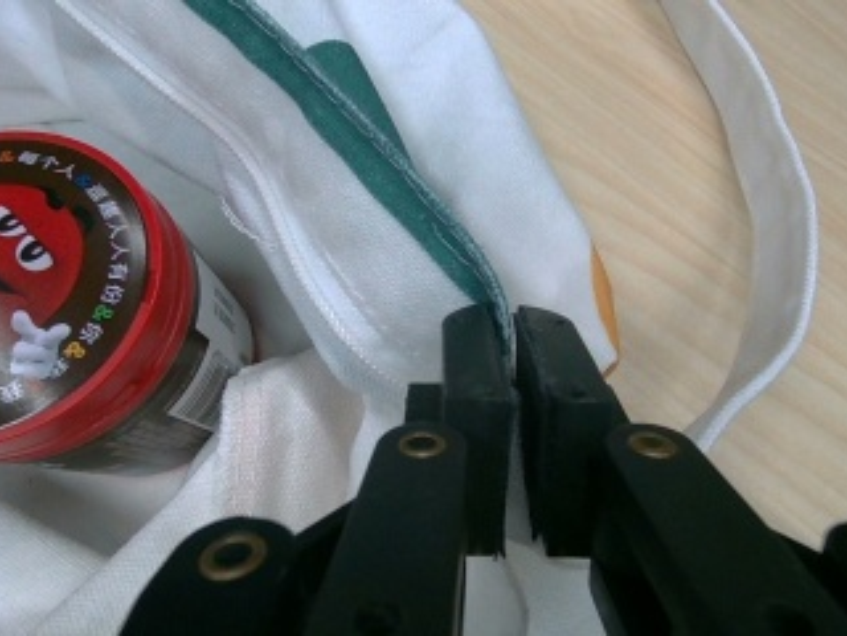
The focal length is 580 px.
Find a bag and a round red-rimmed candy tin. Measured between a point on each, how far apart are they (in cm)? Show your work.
Bag: at (313, 125), depth: about 9.6 cm
Round red-rimmed candy tin: at (72, 343), depth: about 10.3 cm
Difference across the image: about 5.8 cm
Depth difference = 10.3 - 9.6 = 0.7 cm
Total distance = sqrt(difference across the image^2 + depth difference^2) = sqrt(5.8^2 + 0.7^2) = 5.8 cm
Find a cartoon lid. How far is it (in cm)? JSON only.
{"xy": [17, 226], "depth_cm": 10.8}
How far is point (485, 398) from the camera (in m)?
0.076
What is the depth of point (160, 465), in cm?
14.1
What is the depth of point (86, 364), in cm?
10.2
